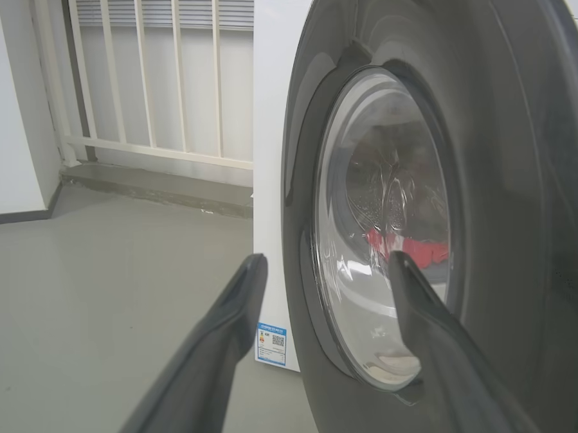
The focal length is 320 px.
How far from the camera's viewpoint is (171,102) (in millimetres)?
1276

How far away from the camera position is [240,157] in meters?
1.31

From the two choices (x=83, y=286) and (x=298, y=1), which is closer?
(x=298, y=1)

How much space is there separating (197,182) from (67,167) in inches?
23.00

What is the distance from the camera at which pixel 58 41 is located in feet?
4.17

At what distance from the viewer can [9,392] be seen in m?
0.66

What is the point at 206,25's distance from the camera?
1.08 m

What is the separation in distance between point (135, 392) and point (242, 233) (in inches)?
27.95

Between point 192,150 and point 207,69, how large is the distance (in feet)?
1.10

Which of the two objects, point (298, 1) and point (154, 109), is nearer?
point (298, 1)

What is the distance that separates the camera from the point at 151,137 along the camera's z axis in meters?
1.36

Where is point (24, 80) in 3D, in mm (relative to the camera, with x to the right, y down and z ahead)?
(-963, -496, 1199)

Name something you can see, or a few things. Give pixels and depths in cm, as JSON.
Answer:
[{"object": "small blue sticker", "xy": [271, 344], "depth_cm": 66.2}]

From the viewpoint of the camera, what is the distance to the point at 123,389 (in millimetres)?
661

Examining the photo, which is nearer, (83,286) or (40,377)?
(40,377)

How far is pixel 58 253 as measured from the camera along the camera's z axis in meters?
1.13

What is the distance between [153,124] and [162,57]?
0.27 metres

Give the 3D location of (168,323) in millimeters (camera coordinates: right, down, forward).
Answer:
(-301, 270, 830)
